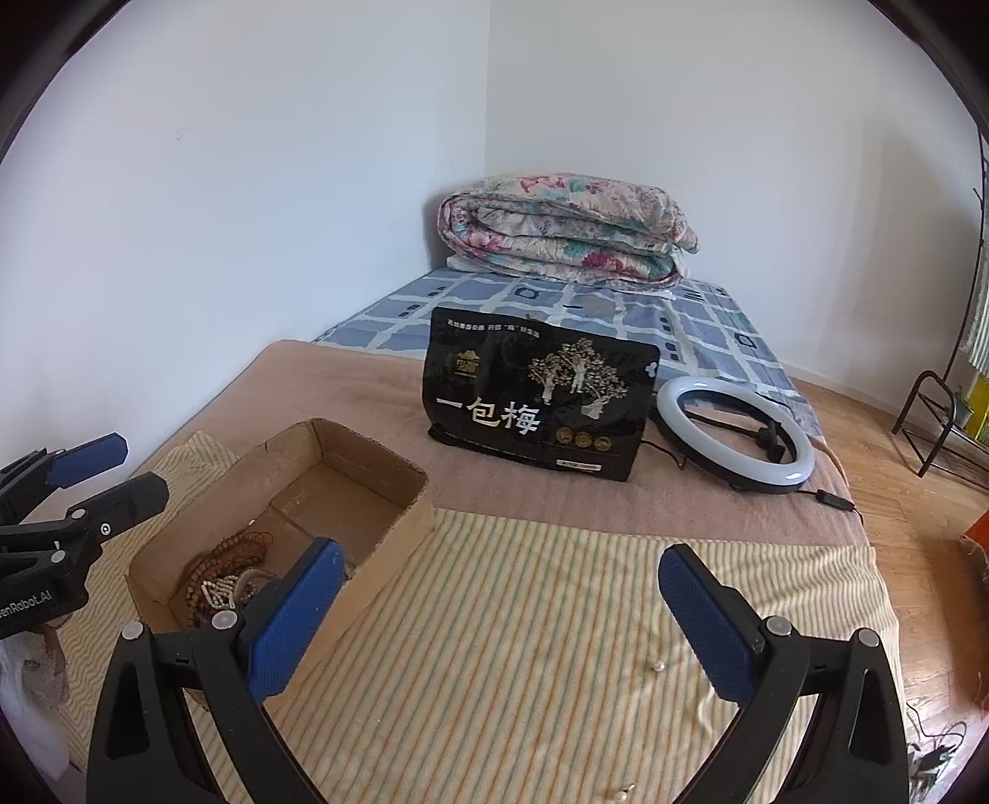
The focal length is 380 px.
Comparing the cloth at <588, 230> with the black snack bag at <520, 389>, which is smaller in real life?
black snack bag
Using the wrist camera's axes, express the position of the cardboard box at <317, 478> relative to the cloth at <588, 230> as left/right, up/down and forward/back distances. In inches, please.
17.3 to the left, 23.7 down and 22.0 back
Which way must the cardboard box at <317, 478> move to reach the black snack bag at <520, 389>, left or right?
right
To bring the black snack bag at <520, 389> over to the cloth at <588, 230>, does the robot need to move it down or up in the image?
up
Against the black snack bag at <520, 389>, is the cloth at <588, 230> farther from or nearer to the camera? Reply farther or closer.
farther
